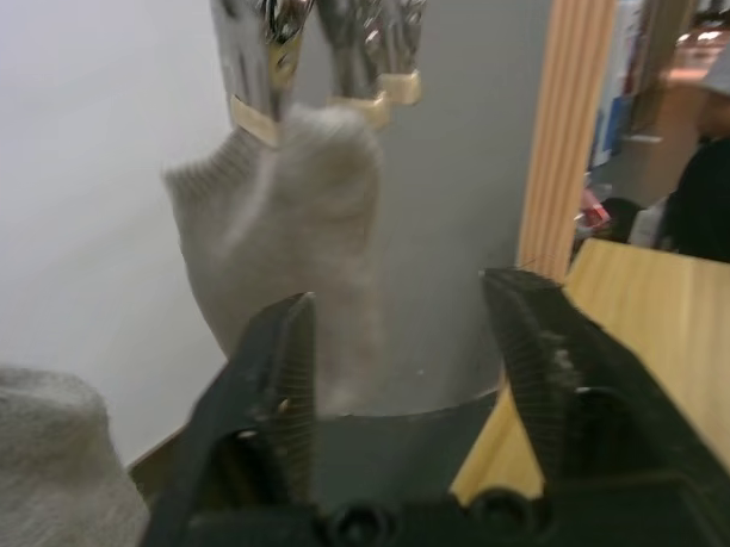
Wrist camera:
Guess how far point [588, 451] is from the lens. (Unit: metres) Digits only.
0.070
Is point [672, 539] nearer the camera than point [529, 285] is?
Yes
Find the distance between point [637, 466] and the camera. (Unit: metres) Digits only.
0.066
